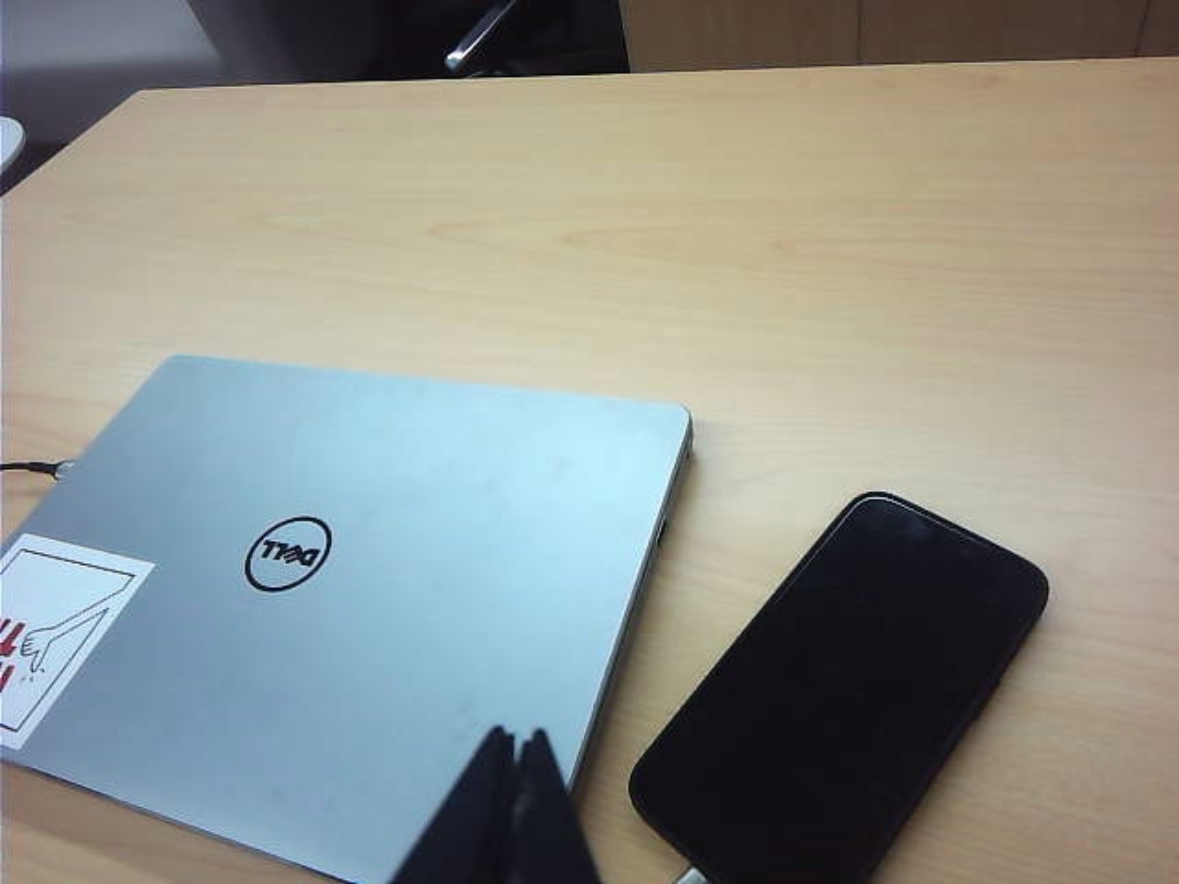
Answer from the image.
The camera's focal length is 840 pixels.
**Which of these two is further from the camera: the phone, the red-and-white sticker?
(a) the red-and-white sticker (b) the phone**
(a) the red-and-white sticker

**Jaw opening for the round logo?
(a) 83 mm (b) 41 mm**
(b) 41 mm

**How far is the round logo at pixel [288, 553] away from the red-and-white sticker at pixel [63, 590]?
(a) 170 mm (b) 72 mm (c) 262 mm (d) 110 mm**
(d) 110 mm

